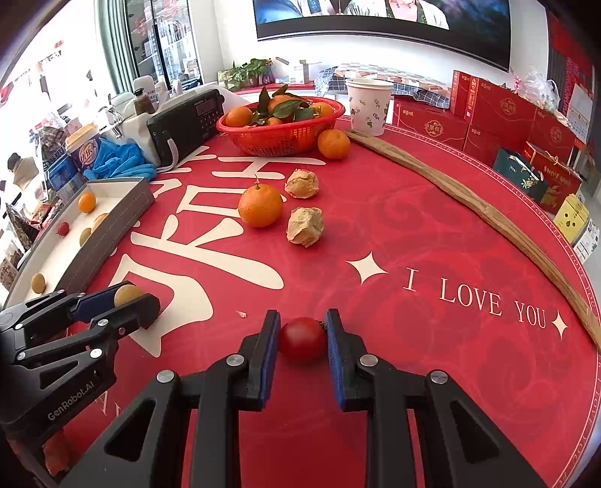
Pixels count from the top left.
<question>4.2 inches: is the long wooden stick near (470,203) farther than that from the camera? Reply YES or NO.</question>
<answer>YES</answer>
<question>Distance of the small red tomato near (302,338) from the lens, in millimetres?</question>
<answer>109 millimetres</answer>
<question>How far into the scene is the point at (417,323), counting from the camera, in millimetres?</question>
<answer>125 millimetres</answer>
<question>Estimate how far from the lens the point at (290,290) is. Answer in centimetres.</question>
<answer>14.7 centimetres</answer>
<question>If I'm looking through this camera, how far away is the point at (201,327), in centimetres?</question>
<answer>13.4 centimetres</answer>
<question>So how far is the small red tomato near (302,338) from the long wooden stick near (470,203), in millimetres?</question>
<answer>205 millimetres</answer>
